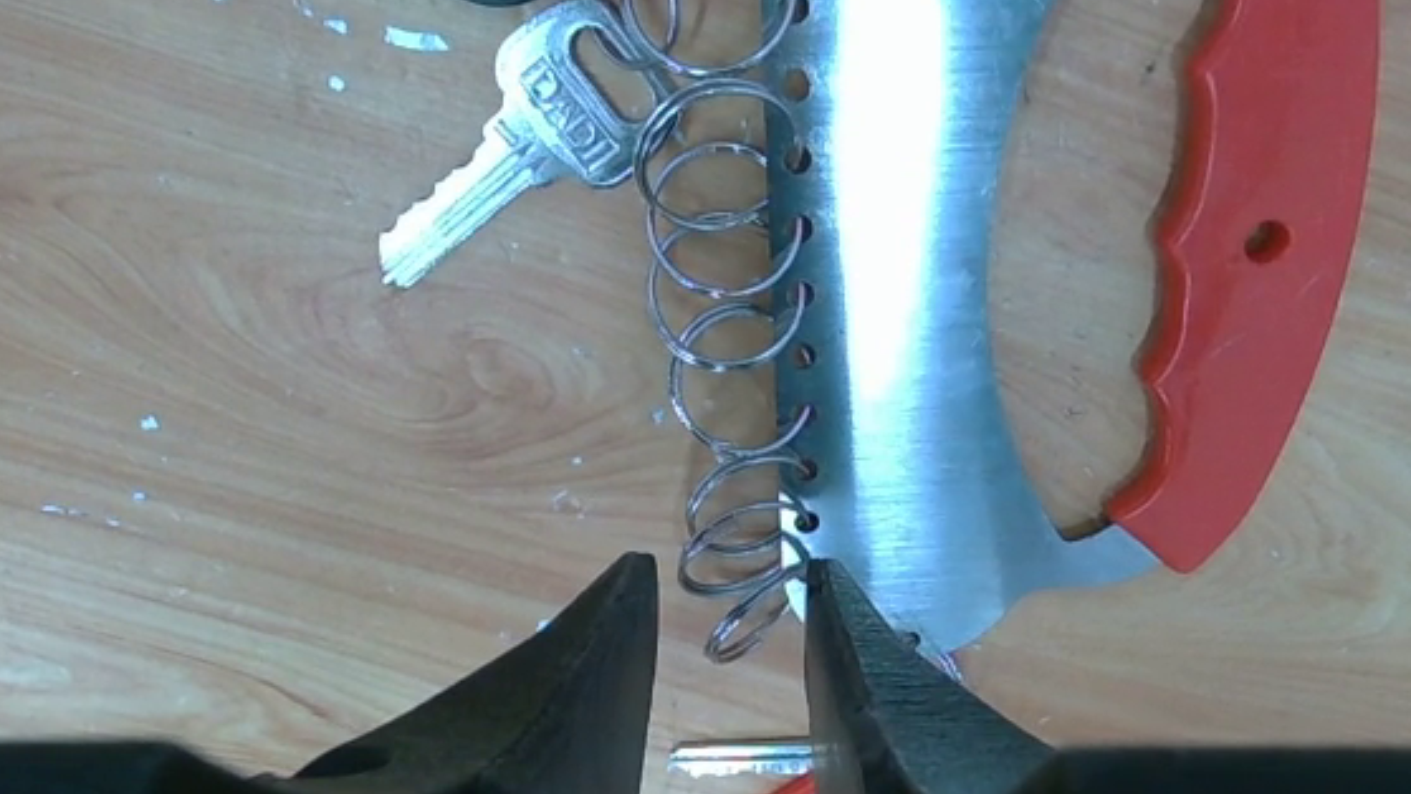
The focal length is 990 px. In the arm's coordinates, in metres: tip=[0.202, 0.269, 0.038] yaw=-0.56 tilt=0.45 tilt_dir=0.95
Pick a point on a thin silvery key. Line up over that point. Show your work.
Thin silvery key: pixel (557, 125)
Spot straight below the gripper: (730, 510)
Gap right in the image ≈ -0.025 m
Gap up in the image ≈ 0.064 m
Image right, in the arm's axes = (cos(yaw), sin(yaw)) = (cos(-0.56), sin(-0.56)) = (0.847, -0.531)
Image up, in the arm's axes = (-sin(yaw), cos(yaw)) = (0.531, 0.847)
Move = gap right × image right + gap up × image up = -0.025 × (0.847, -0.531) + 0.064 × (0.531, 0.847) = (0.013, 0.067) m
Goal = tip + move = (0.202, 0.269) + (0.013, 0.067) = (0.215, 0.336) m
Length of the move = √(0.013² + 0.067²) = 0.068 m
Lined up before the move (within 0.02 m)? 0.068 ≥ 0.02, so no
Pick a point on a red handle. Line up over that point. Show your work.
Red handle: pixel (1260, 226)
Spot straight below the gripper: (730, 510)
Gap right in the image ≈ 0.082 m
Gap up in the image ≈ 0.049 m
Image right, in the arm's axes = (cos(yaw), sin(yaw)) = (cos(-0.56), sin(-0.56)) = (0.847, -0.531)
Image up, in the arm's axes = (-sin(yaw), cos(yaw)) = (0.531, 0.847)
Move = gap right × image right + gap up × image up = 0.082 × (0.847, -0.531) + 0.049 × (0.531, 0.847) = (0.095, -0.002) m
Goal = tip + move = (0.202, 0.269) + (0.095, -0.002) = (0.297, 0.267) m
Length of the move = √(0.095² + (-0.002)²) = 0.095 m
Lined up before the move (within 0.02 m)? 0.095 ≥ 0.02, so no
